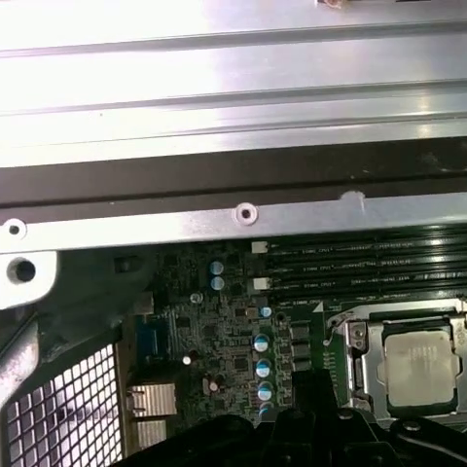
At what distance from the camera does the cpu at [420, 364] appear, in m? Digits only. 0.224
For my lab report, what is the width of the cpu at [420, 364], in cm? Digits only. 4.3
